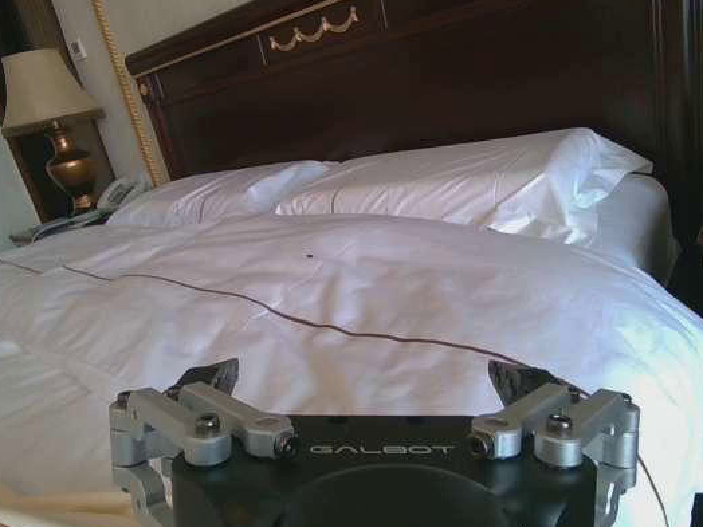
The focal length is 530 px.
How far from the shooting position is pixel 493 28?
123.3 centimetres

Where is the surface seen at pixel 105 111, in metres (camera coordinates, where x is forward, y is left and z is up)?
(2.471, 1.186, 0.731)

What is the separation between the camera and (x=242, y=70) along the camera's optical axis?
1.77 m

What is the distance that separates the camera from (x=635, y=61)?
1086 mm

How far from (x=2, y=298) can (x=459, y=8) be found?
3.977ft

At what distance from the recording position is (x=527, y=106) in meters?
1.26

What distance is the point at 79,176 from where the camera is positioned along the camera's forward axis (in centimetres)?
238.4

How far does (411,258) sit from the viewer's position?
671 mm

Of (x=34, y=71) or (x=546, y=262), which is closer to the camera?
(x=546, y=262)

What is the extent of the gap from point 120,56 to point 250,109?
2.790 feet

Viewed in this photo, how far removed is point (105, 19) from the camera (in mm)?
2192

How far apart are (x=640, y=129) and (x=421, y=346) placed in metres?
0.93

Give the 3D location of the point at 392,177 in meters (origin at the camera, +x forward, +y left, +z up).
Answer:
(1.127, -0.087, 0.184)

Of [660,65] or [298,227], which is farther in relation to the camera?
[660,65]

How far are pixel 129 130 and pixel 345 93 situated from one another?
4.358 feet

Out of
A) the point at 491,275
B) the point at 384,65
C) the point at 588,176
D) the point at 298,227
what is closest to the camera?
the point at 491,275

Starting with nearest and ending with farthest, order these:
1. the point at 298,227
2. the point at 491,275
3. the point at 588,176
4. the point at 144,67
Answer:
the point at 491,275, the point at 298,227, the point at 588,176, the point at 144,67

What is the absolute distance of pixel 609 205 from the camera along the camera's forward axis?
93.0 cm

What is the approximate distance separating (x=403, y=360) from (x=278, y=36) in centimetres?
142.0

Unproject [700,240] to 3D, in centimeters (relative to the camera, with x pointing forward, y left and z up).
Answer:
(70.1, -46.3, 3.1)

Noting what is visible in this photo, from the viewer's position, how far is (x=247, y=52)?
172.4 cm

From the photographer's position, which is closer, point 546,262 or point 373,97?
point 546,262

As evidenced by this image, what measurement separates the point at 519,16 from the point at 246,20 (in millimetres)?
896
